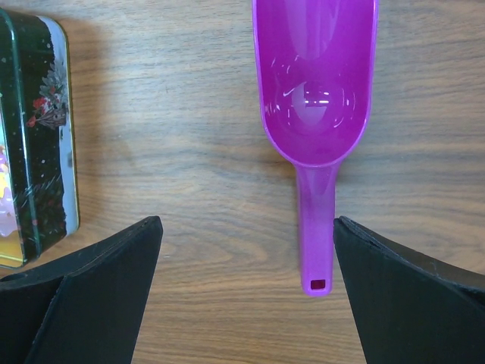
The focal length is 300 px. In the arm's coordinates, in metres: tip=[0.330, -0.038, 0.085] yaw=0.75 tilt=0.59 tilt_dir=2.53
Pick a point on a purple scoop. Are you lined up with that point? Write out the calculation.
Purple scoop: pixel (315, 45)
Going straight down, the gripper lands at: (261, 180)
Error right in the picture ≈ 0.032 m
Error up in the picture ≈ 0.087 m
Picture right, in the arm's axes = (cos(yaw), sin(yaw)) = (cos(0.75), sin(0.75)) = (0.732, 0.682)
Picture up, in the arm's axes = (-sin(yaw), cos(yaw)) = (-0.682, 0.732)
Move = error right × picture right + error up × picture up = 0.032 × (0.732, 0.682) + 0.087 × (-0.682, 0.732) = (-0.036, 0.086) m
Goal = tip + move = (0.330, -0.038) + (-0.036, 0.086) = (0.294, 0.048) m
Distance to move = √((-0.036)² + 0.086²) = 0.093 m
Lined up (within 0.02 m)? 0.093 ≥ 0.02, so no
